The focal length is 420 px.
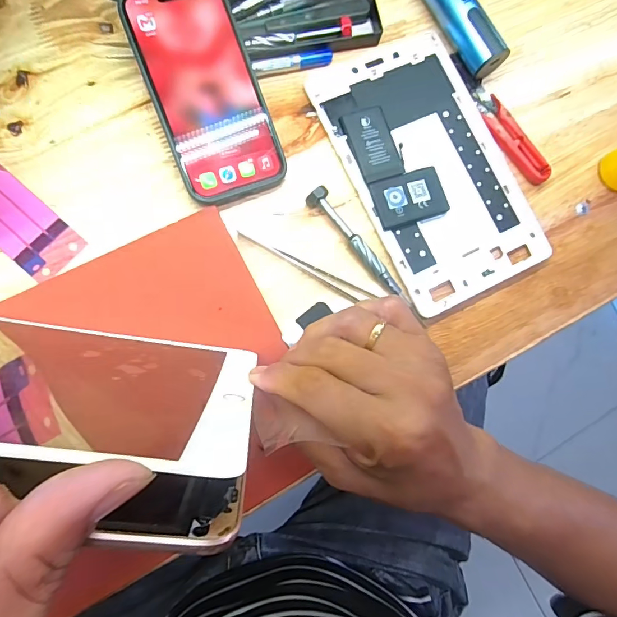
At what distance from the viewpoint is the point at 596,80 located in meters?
0.359

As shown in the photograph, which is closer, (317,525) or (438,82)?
(438,82)

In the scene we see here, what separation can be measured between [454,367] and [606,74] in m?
0.292

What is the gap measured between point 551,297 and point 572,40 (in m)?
0.226

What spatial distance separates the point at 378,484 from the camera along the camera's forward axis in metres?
0.202

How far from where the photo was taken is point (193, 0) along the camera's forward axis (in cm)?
28.7

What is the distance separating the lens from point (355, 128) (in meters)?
0.318

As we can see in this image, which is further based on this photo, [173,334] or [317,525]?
[317,525]

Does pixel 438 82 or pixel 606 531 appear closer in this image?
pixel 606 531

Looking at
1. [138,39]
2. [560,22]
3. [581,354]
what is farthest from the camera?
[581,354]

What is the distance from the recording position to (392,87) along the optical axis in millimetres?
328

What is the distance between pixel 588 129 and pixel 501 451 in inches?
11.24

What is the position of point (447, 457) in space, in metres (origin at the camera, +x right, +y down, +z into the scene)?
(0.068, 0.073, 0.203)

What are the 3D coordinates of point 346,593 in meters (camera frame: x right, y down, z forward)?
(0.034, 0.254, 0.371)

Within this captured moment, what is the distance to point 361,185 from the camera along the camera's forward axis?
12.43 inches

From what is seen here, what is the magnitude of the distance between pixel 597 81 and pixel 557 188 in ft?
0.359

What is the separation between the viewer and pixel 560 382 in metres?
1.072

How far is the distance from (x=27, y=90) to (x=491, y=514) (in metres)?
0.411

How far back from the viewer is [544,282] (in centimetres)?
32.9

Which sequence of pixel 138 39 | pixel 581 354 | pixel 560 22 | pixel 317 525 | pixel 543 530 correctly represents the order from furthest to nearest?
1. pixel 581 354
2. pixel 317 525
3. pixel 560 22
4. pixel 138 39
5. pixel 543 530

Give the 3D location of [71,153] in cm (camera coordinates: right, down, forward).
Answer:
(-16.8, -10.9, 29.4)

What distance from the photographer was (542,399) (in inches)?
41.89

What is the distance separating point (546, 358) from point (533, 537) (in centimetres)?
95.7
